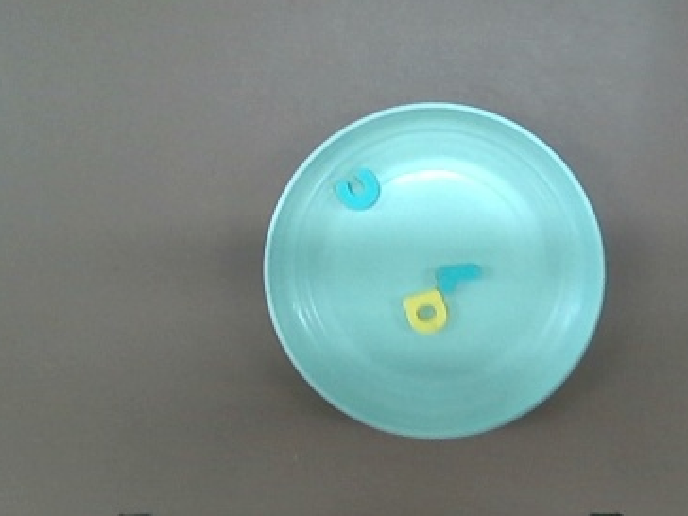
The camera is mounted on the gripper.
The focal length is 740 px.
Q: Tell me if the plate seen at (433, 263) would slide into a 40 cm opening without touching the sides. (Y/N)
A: Y.
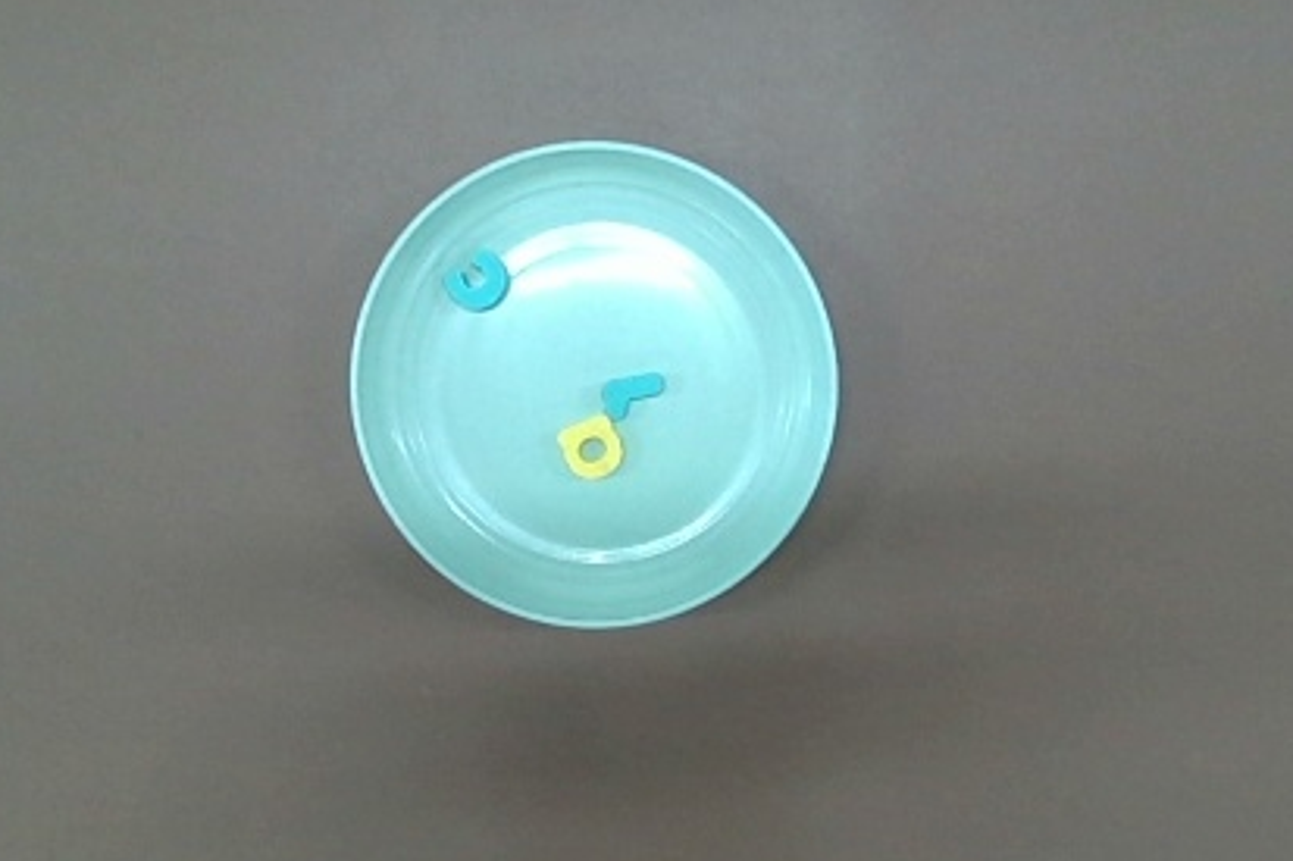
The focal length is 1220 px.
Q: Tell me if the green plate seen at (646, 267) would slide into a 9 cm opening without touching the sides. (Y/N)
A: N.
